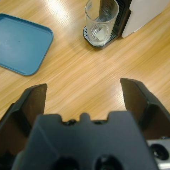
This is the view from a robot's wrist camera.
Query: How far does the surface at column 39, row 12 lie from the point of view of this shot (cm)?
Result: Looks like 37.2 centimetres.
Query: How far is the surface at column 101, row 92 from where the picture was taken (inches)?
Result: The surface at column 101, row 92 sits about 11.9 inches away.
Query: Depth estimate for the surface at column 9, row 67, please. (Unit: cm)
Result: It's roughly 32.6 centimetres from the lens.
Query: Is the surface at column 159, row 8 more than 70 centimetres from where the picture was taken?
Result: No.
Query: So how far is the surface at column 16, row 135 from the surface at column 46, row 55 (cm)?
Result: 30.1 centimetres or so.
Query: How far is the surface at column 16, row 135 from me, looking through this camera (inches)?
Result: Close to 2.7 inches.
